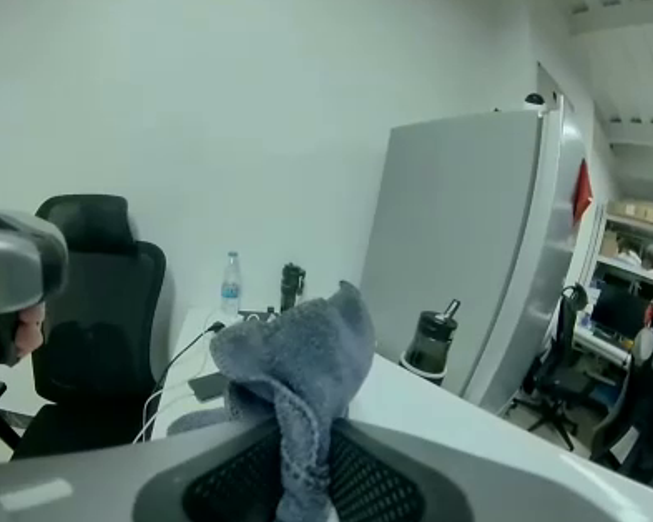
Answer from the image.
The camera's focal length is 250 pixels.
The camera is separated from the tall grey cabinet at (466, 236) by 59.5 centimetres.
Seen from the camera, the cloth at (294, 354) lies at a depth of 9.1 centimetres.
distance from the tall grey cabinet at (466, 236) to the cloth at (294, 354) is roughly 62.9 centimetres
From the viewpoint of this photo, the surface at (166, 334) is 81.9 centimetres away.
Of the surface at (431, 185) and the surface at (343, 192), the one with the larger depth is the surface at (343, 192).
Between the surface at (103, 379) and the surface at (469, 371), the greater distance from the camera belongs to the surface at (103, 379).
The surface at (100, 198) appears at a camera distance of 60.6 centimetres.
